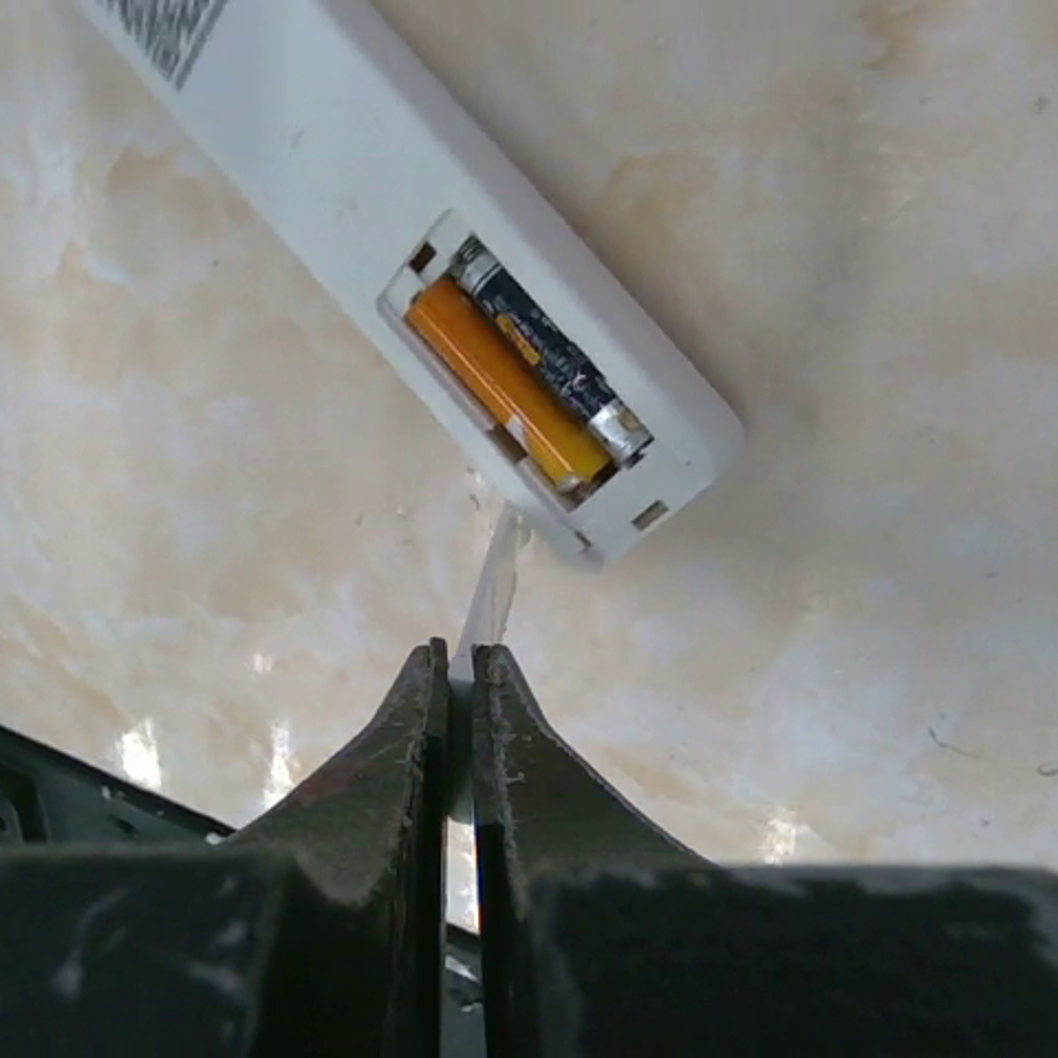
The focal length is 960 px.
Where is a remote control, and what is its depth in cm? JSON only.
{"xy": [329, 155], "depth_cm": 16.0}
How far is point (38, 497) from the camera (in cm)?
26.5
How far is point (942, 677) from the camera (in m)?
0.164
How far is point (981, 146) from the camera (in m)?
0.135
